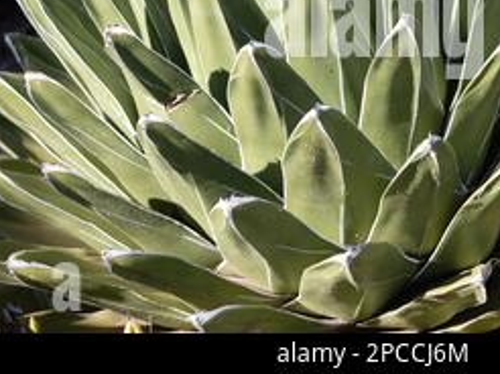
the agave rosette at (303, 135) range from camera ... 1.09 m
